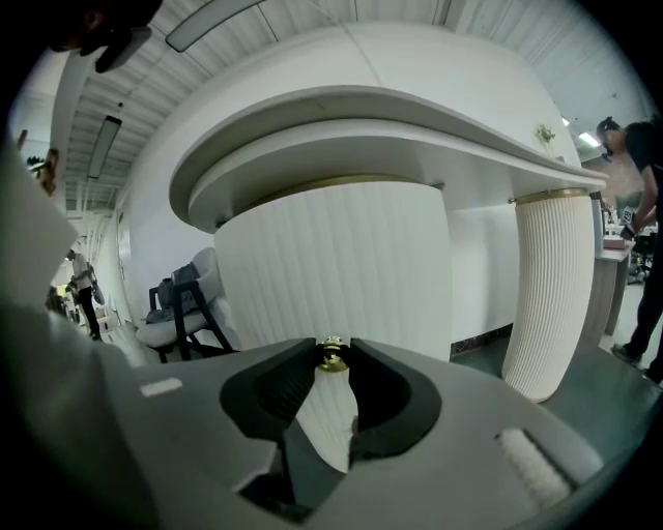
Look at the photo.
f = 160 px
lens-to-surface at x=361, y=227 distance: 11 cm
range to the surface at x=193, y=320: 59 cm
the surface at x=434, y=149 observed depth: 10 cm
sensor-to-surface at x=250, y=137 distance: 8 cm
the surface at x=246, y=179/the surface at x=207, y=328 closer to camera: the surface at x=246, y=179
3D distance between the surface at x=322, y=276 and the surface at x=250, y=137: 11 cm
